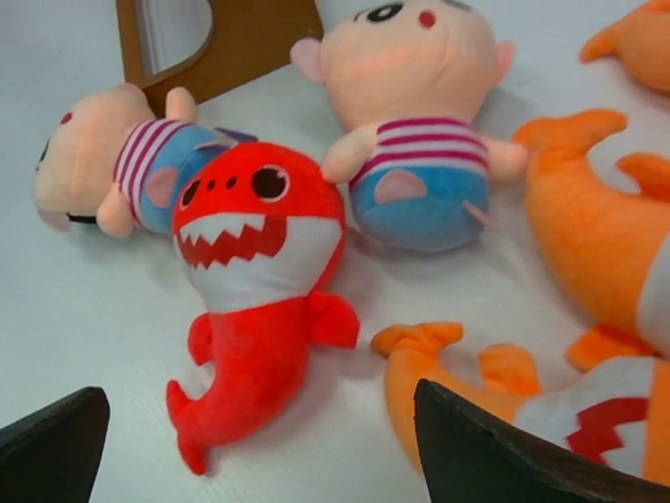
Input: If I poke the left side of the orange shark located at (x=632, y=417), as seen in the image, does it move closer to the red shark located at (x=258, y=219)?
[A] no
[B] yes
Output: A
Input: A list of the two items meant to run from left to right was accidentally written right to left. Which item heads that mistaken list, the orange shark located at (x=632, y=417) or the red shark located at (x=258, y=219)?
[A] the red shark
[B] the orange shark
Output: B
